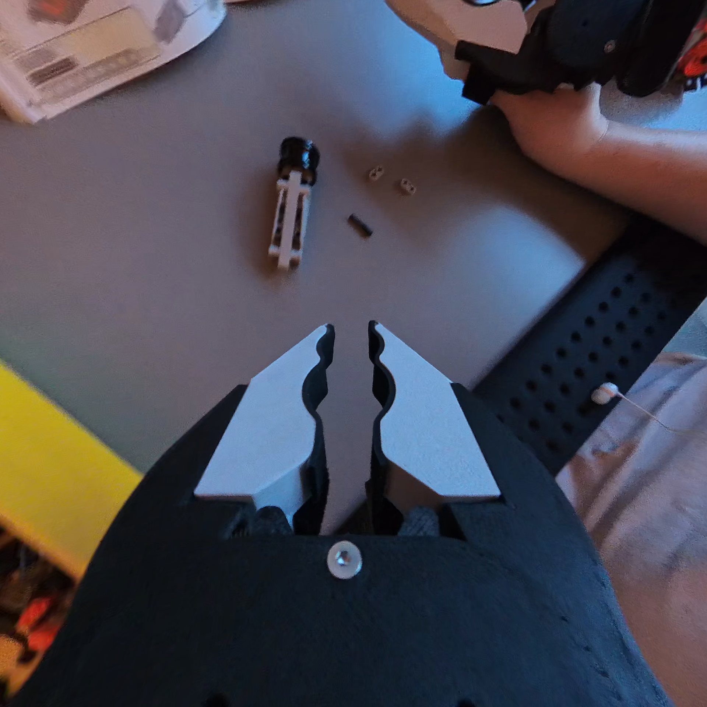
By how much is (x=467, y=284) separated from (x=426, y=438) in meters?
0.23

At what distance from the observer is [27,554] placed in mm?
190

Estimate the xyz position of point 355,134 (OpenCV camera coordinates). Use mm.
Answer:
(2, -191, 259)

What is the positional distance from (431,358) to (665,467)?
7.81 inches

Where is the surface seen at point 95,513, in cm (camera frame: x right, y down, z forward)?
(-12.5, 7.8, 14.4)

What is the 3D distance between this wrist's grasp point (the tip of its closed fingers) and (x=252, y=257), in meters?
0.13

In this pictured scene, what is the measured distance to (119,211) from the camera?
22.1 cm

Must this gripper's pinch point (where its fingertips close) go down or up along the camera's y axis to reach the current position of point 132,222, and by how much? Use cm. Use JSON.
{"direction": "up", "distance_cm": 8.3}

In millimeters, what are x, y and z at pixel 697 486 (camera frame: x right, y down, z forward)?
(248, 96, 214)

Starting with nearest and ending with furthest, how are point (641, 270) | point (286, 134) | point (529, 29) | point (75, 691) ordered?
point (75, 691)
point (529, 29)
point (286, 134)
point (641, 270)

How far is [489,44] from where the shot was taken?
197 millimetres

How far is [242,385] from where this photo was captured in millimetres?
96

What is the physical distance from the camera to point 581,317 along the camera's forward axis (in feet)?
0.87

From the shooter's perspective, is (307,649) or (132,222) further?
(132,222)

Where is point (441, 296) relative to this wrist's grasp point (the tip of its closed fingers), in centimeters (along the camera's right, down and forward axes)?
(7.9, -3.7, 11.1)

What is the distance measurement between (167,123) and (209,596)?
31.0cm

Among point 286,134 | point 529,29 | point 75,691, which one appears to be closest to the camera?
point 75,691

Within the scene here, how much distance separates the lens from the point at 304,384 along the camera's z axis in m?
0.10

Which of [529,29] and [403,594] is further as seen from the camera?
[529,29]

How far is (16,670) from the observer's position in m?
0.19

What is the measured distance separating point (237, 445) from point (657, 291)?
1.266ft

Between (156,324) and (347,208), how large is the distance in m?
0.18

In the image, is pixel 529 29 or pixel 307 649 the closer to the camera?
pixel 307 649

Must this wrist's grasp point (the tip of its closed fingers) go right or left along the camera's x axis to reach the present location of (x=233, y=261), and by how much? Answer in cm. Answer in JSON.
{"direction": "left", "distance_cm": 9.4}

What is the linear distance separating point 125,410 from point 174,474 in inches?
7.45

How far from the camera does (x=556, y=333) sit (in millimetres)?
260

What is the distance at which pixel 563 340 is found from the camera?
0.26 m
